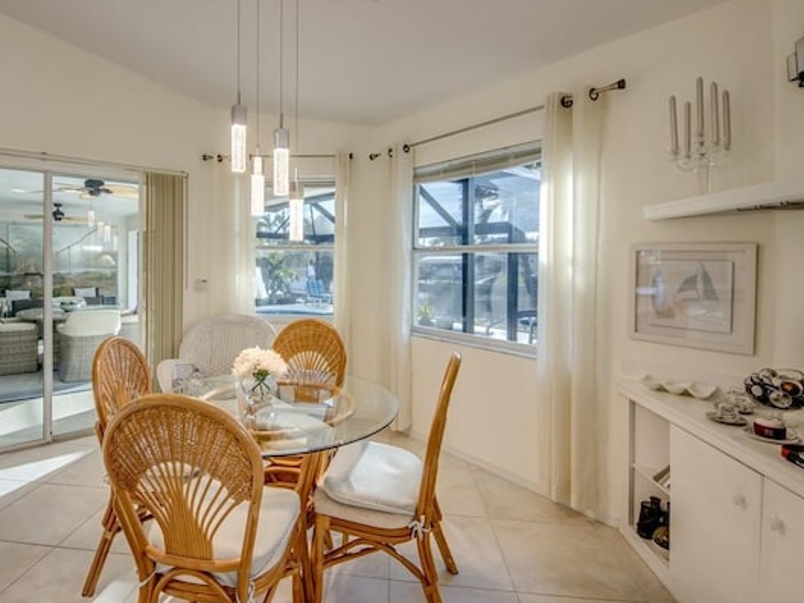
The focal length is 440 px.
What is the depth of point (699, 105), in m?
2.014
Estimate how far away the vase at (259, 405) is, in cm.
195.8
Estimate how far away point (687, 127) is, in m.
2.064
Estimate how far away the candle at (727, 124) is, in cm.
196.8
